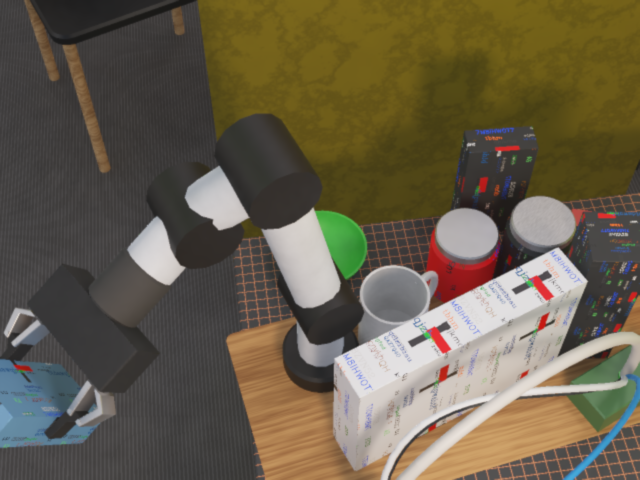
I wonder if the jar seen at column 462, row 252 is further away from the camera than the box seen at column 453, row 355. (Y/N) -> Y
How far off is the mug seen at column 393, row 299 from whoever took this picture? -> 49.0 inches
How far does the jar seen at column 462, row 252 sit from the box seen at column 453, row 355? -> 7.9 inches
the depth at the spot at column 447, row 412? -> 38.3 inches
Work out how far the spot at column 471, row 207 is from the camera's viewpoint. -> 50.7 inches
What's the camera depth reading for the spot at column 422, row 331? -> 40.3 inches
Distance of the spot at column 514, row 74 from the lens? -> 63.8 inches
